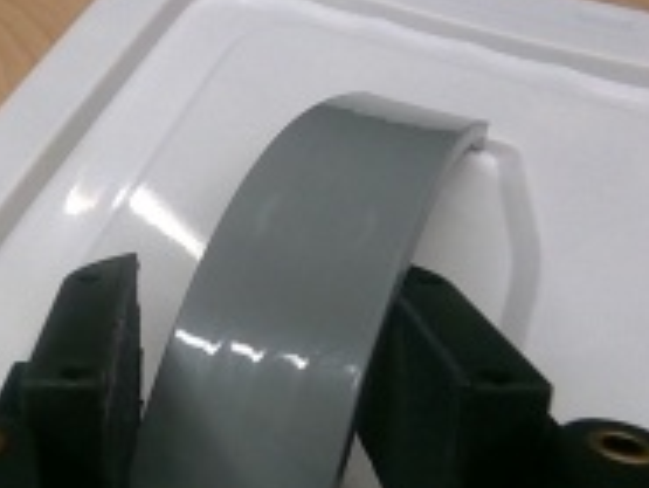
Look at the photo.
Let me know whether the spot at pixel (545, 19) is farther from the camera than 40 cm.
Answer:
no
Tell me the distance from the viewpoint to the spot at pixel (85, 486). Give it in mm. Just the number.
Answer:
71
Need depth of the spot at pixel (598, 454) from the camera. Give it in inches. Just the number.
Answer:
2.9
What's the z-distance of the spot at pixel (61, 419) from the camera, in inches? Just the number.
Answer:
2.7
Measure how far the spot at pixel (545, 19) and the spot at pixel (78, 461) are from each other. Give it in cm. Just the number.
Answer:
16.3
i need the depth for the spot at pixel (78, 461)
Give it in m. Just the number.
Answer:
0.070
